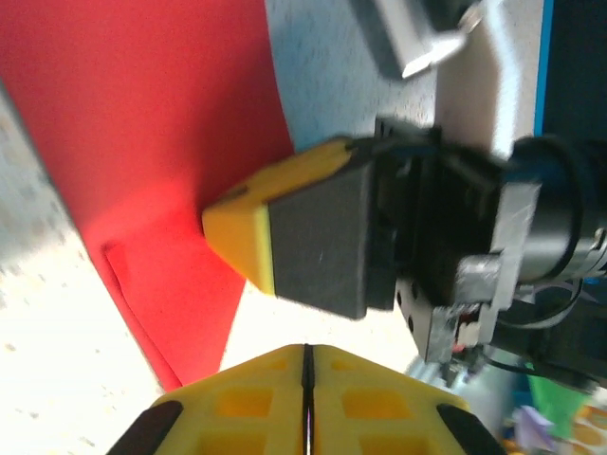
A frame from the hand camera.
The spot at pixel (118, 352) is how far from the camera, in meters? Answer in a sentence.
The spot at pixel (118, 352) is at a depth of 0.134 m.
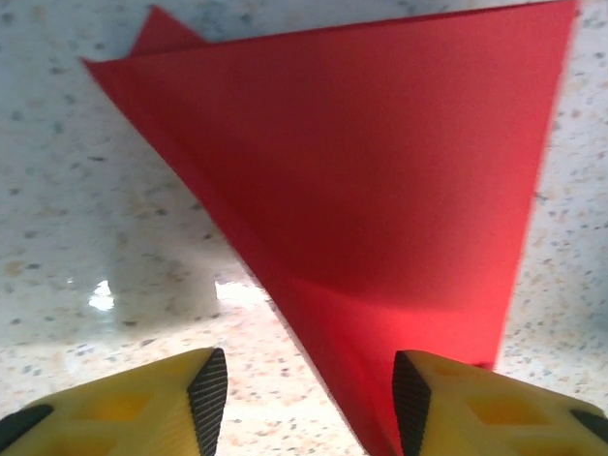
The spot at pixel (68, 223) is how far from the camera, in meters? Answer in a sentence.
The spot at pixel (68, 223) is at a depth of 0.087 m.
